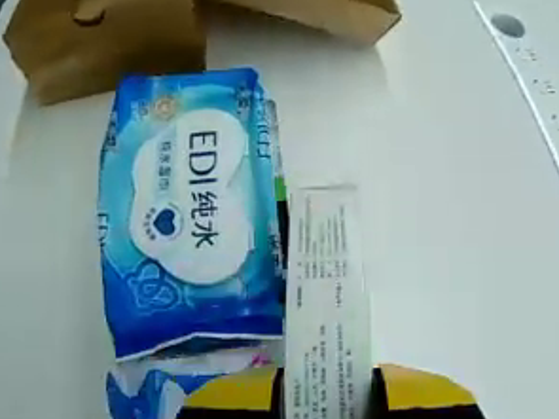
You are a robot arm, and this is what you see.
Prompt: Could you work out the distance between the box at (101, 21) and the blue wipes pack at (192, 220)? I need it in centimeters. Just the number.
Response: 15.7

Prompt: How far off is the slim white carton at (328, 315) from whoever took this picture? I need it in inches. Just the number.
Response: 4.9

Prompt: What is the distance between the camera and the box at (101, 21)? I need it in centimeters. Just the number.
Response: 23.9

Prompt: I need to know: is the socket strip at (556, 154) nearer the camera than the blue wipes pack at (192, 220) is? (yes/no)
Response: no

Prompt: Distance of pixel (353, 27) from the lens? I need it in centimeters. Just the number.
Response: 28.0

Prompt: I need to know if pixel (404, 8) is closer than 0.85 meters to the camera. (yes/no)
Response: yes

